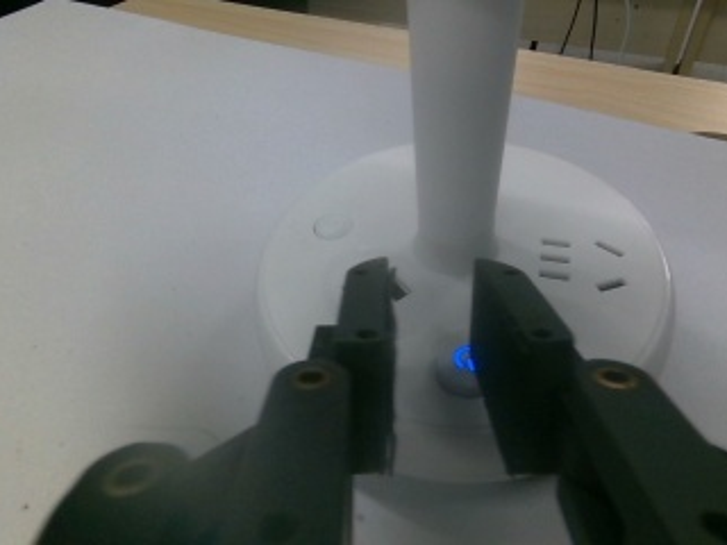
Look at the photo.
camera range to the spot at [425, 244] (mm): 132
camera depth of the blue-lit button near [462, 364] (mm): 111
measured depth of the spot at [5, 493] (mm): 135
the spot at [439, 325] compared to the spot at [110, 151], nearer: spot at [439, 325]
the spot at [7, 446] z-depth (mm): 145
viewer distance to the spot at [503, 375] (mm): 78
